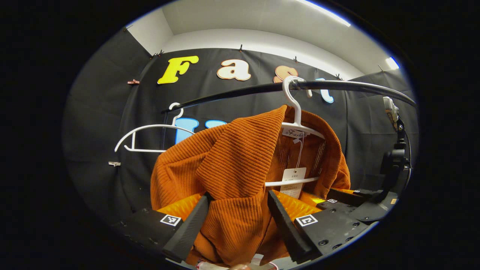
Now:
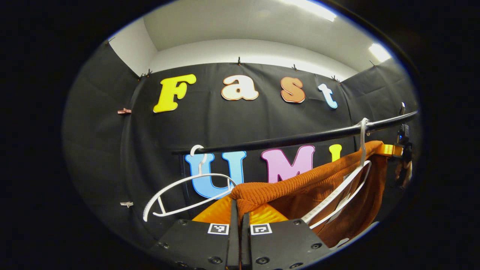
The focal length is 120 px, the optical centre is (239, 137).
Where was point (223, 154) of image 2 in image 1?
[206, 122]
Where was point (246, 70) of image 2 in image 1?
[246, 56]
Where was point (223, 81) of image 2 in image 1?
[221, 63]
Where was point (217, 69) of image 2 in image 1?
[219, 53]
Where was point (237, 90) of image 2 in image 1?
[232, 71]
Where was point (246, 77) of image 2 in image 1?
[243, 62]
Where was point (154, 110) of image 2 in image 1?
[158, 82]
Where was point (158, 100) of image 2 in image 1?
[163, 74]
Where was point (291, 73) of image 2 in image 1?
[290, 63]
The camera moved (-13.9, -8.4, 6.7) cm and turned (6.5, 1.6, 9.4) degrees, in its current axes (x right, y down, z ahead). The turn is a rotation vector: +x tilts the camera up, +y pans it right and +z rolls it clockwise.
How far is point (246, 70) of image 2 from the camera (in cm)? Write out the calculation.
Match in image 1: (246, 56)
Lens distortion: too large to triangulate
Depth by eye ≈ 76.6 cm
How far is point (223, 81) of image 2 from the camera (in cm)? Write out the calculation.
Match in image 1: (221, 63)
Lens distortion: too large to triangulate
Depth by eye ≈ 71.9 cm
